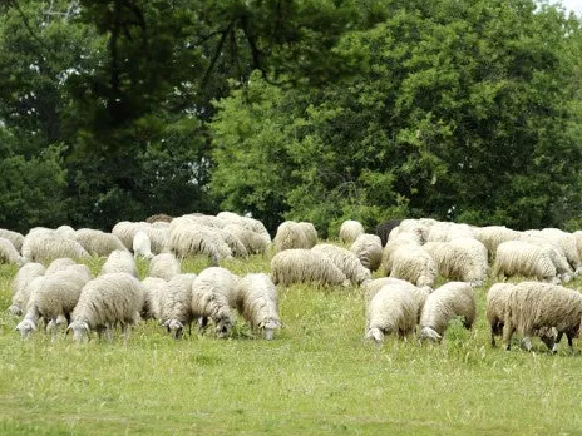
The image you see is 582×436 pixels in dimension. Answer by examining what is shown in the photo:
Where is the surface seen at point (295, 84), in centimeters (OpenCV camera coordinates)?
(4, -122, 1119)

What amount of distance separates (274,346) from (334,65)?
9.14 metres

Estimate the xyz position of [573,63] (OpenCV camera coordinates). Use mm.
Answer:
(12376, -6772, 52778)

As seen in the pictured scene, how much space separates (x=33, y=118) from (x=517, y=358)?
5064 centimetres

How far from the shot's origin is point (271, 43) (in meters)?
11.2

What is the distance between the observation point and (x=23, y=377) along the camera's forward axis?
52.5ft

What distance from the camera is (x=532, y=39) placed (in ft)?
160

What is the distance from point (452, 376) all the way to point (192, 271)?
12.4m

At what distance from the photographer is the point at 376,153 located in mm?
48566

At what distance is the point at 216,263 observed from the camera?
2855 cm

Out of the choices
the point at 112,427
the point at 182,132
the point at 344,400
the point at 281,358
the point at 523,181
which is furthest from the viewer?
the point at 523,181

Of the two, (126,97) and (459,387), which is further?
(459,387)

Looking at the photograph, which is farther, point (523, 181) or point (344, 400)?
point (523, 181)

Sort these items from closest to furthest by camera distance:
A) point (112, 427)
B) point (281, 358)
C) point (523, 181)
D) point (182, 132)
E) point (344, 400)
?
point (182, 132), point (112, 427), point (344, 400), point (281, 358), point (523, 181)

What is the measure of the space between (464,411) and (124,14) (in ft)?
20.0

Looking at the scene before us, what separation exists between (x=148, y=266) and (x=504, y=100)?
73.8ft

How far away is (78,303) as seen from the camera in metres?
20.4

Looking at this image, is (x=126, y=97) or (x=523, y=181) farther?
(x=523, y=181)

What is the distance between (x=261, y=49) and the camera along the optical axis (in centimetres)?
1136

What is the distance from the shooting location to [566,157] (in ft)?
164

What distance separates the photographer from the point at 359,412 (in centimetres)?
1403

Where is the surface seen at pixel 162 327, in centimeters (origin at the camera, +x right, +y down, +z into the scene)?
(-216, 185, 2096)

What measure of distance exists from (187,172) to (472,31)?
70.0 feet
